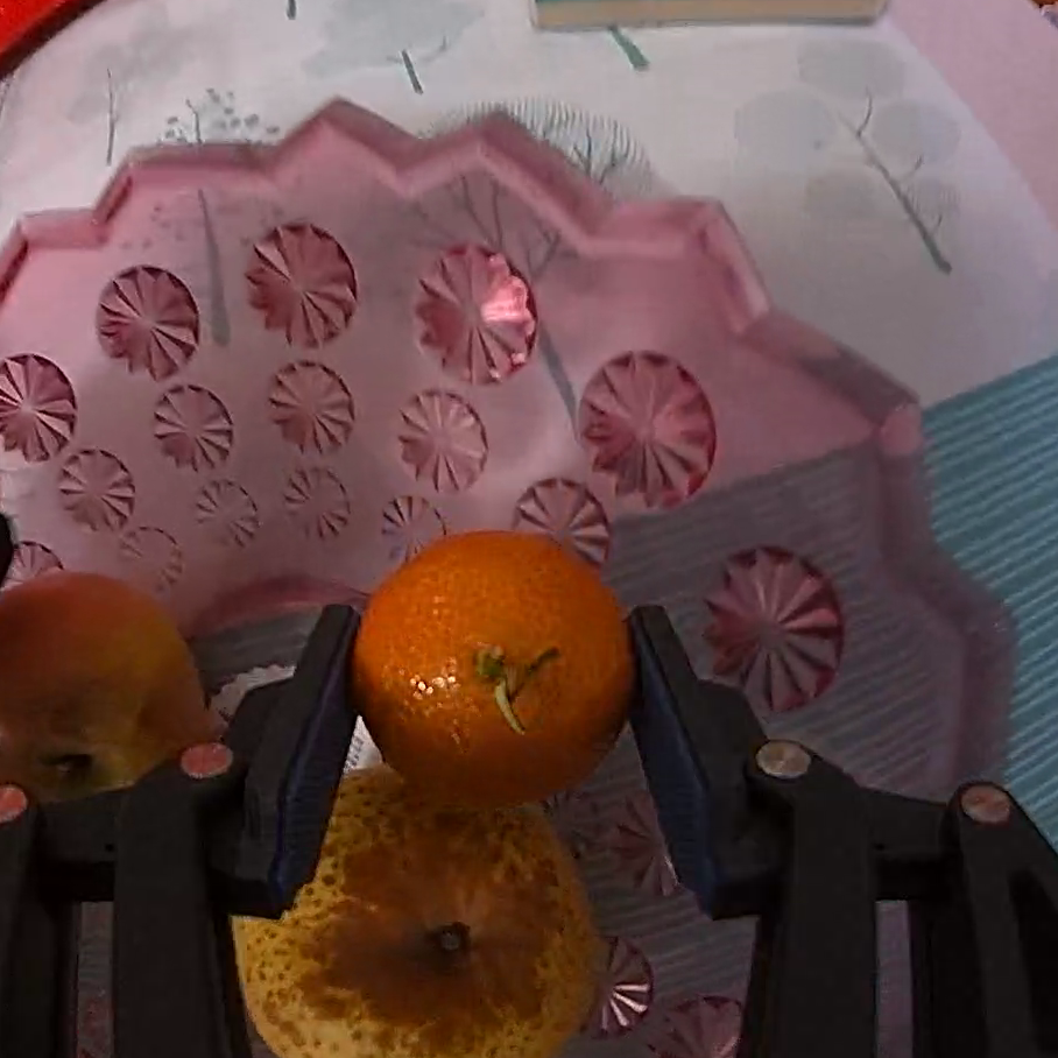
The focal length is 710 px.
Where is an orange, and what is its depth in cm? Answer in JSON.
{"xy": [492, 653], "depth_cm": 9.2}
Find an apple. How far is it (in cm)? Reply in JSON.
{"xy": [434, 958], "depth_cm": 8.6}
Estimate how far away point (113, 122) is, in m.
0.267
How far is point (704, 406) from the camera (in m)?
0.120
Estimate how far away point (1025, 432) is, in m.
0.154
